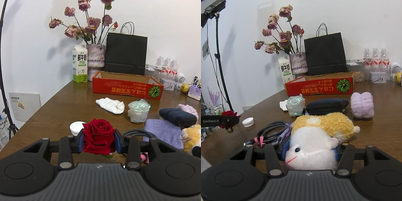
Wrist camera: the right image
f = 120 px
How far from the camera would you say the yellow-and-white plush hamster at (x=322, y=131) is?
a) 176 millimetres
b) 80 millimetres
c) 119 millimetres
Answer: c
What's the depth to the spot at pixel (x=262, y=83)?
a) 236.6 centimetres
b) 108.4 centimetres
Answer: b
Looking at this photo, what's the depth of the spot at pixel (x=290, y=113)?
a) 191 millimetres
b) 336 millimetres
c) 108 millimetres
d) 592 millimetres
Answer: b
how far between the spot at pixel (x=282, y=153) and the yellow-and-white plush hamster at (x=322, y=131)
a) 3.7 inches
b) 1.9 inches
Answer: b
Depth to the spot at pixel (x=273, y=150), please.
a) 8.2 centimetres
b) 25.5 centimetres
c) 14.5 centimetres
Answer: a
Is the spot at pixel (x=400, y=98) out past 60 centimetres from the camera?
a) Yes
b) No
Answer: b
